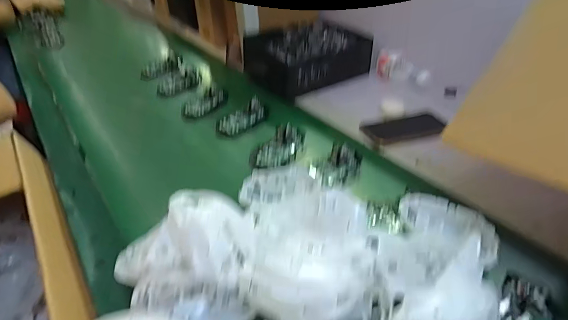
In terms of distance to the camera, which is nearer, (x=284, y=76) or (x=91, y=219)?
(x=91, y=219)

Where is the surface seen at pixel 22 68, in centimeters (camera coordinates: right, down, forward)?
(-69.9, -24.5, 98.1)

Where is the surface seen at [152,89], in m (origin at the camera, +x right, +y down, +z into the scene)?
(-0.305, -0.163, 0.854)

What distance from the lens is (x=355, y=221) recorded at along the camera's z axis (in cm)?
35.4

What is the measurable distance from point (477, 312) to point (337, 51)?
0.589 meters

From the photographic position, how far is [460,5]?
0.663 m

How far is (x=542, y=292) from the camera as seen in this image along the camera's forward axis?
1.196 feet

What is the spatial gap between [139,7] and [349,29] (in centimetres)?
108.3

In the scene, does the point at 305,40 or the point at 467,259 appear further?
the point at 305,40

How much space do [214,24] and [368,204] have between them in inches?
28.60

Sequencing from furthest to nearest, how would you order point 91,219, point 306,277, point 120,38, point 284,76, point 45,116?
point 120,38
point 45,116
point 284,76
point 91,219
point 306,277

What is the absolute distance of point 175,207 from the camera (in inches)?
14.93

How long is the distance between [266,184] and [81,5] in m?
2.295

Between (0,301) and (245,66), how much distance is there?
62.8cm

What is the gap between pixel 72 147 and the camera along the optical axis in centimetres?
67.8

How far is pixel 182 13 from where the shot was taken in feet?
3.930

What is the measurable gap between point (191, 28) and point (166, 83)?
39.9 centimetres

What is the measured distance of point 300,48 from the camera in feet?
2.739

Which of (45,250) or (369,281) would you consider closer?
(369,281)

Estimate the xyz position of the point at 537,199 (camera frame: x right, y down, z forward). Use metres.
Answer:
(0.319, 0.050, 0.463)

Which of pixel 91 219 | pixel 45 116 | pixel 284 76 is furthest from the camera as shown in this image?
pixel 45 116

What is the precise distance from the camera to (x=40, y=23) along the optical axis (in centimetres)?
125.5

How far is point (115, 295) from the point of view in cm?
42.3
